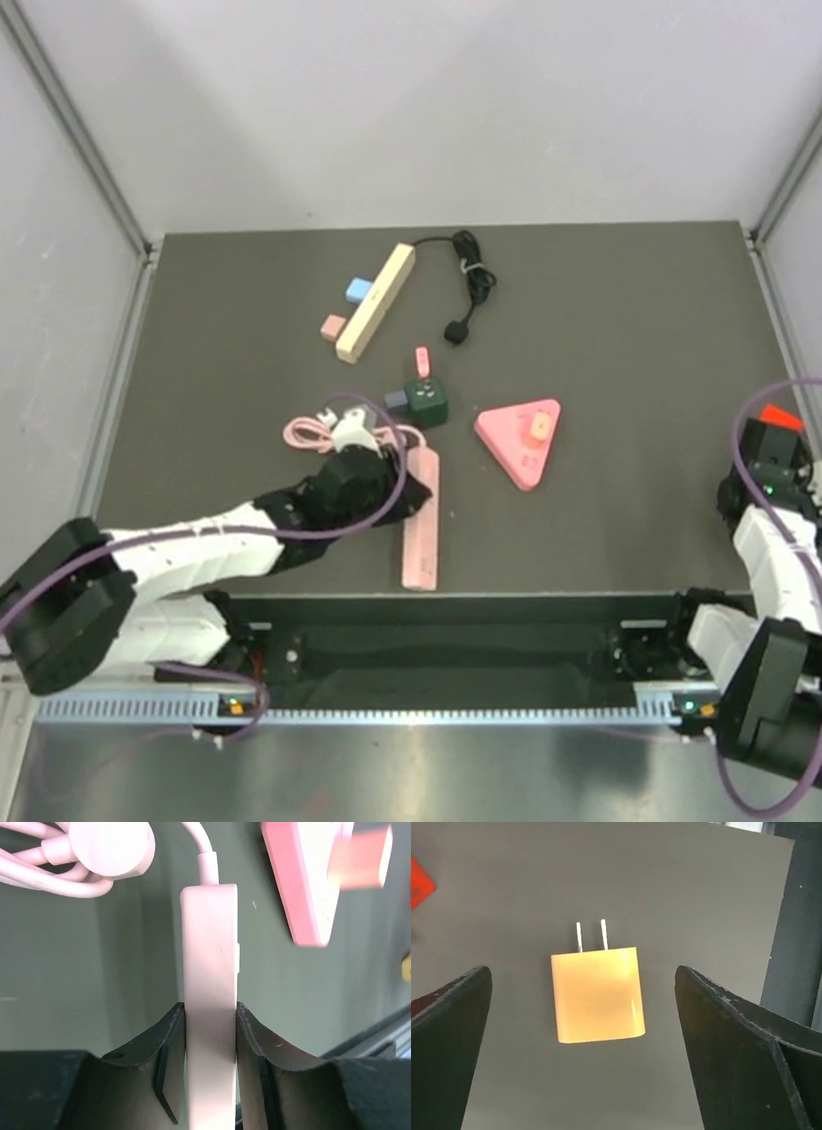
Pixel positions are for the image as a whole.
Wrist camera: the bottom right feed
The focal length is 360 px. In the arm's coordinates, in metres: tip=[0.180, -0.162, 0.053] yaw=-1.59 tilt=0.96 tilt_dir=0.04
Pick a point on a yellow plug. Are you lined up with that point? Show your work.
Yellow plug: pixel (599, 997)
Going straight down, the gripper lands at: (587, 973)
Gap right in the image: about 0.005 m
Gap up in the image: about -0.011 m
Image right, in the arm's axes = (cos(yaw), sin(yaw)) = (cos(-1.59), sin(-1.59)) = (-0.019, -1.000)
Image up, in the arm's axes = (-sin(yaw), cos(yaw)) = (1.000, -0.019)
Move = gap right * image right + gap up * image up = 0.005 * (-0.019, -1.000) + (-0.011) * (1.000, -0.019) = (-0.011, -0.005) m
New position = tip + move = (0.180, -0.162) + (-0.011, -0.005) = (0.169, -0.167) m
Distance to move = sqrt((-0.011)^2 + (-0.005)^2) = 0.012 m
Lined up (within 0.02 m)? 0.012 < 0.02, so yes
